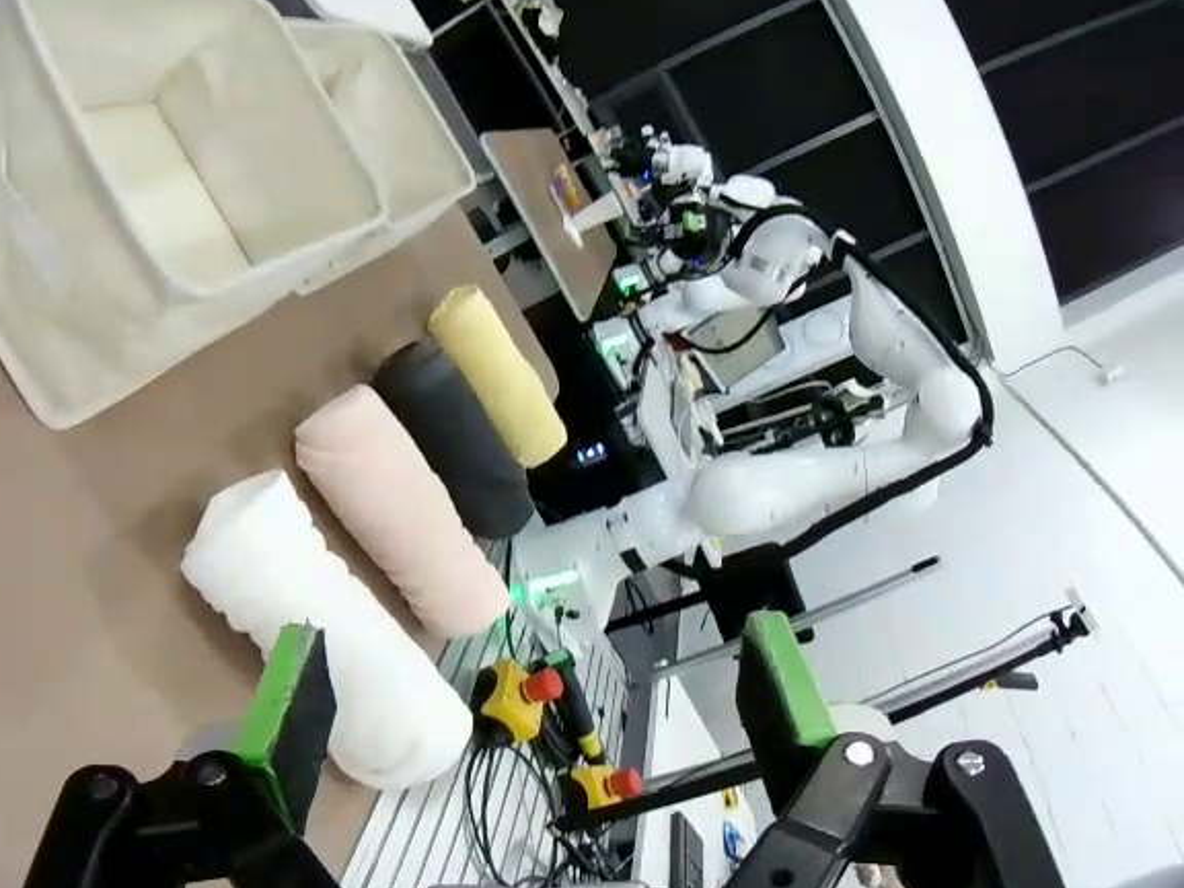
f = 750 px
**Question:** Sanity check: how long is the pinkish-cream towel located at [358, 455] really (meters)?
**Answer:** 0.210

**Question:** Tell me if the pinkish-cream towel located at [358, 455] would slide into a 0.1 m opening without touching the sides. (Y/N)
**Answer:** Y

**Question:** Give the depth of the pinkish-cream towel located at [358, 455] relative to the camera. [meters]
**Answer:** 0.524

